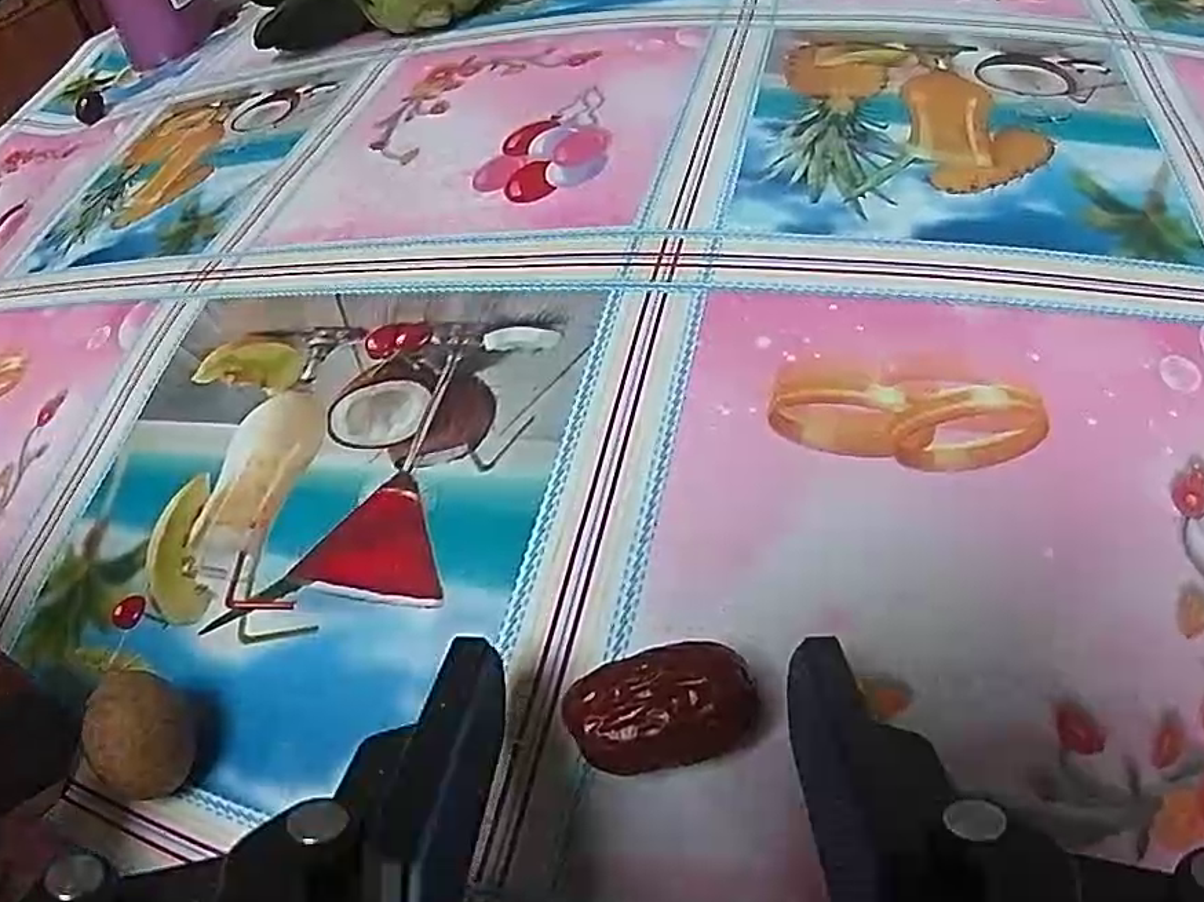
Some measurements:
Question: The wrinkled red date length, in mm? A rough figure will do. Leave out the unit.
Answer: 27

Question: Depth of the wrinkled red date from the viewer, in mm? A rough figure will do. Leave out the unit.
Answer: 115

